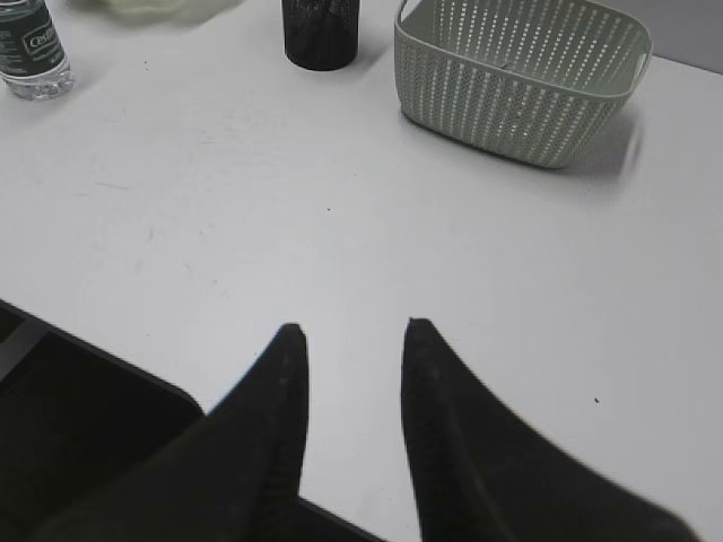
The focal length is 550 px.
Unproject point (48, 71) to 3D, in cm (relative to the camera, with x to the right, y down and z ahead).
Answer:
(-27.8, -15.8, 49.1)

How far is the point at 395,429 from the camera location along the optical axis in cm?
33.7

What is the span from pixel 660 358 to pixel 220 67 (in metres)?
0.464

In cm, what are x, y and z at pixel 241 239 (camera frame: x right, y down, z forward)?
(-9.4, -0.8, 42.2)

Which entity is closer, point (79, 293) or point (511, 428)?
point (511, 428)

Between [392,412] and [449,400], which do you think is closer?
[449,400]

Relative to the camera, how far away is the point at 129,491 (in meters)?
0.063

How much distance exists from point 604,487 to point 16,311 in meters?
0.412

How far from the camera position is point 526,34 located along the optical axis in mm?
542

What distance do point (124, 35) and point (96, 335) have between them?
0.359 m

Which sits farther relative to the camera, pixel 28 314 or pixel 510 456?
pixel 28 314

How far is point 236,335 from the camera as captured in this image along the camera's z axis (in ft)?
1.216

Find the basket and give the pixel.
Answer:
(514, 73)

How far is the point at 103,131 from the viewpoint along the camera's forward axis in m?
0.488

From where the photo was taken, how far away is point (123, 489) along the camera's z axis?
0.064 m

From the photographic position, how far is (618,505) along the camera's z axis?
0.061m

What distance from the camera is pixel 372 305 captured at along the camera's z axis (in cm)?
39.0

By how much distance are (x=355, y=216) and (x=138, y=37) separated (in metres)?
0.329
